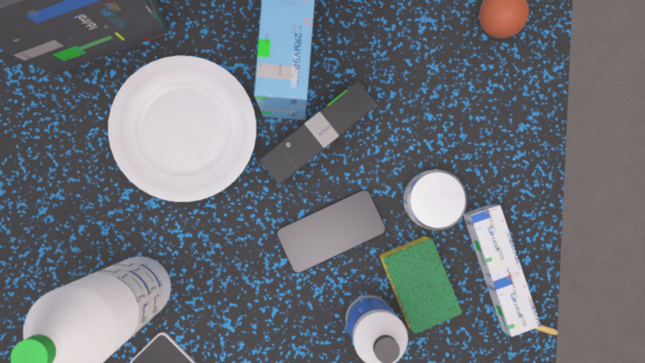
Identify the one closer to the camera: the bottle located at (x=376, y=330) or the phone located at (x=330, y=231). The bottle
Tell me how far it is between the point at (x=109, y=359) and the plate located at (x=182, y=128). 34.2 cm
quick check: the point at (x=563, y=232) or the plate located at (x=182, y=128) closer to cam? The plate located at (x=182, y=128)
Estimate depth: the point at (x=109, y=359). 74.5 cm
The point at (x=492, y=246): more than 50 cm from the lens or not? Yes
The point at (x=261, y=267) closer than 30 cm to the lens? No
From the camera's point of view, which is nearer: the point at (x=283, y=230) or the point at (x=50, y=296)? The point at (x=50, y=296)
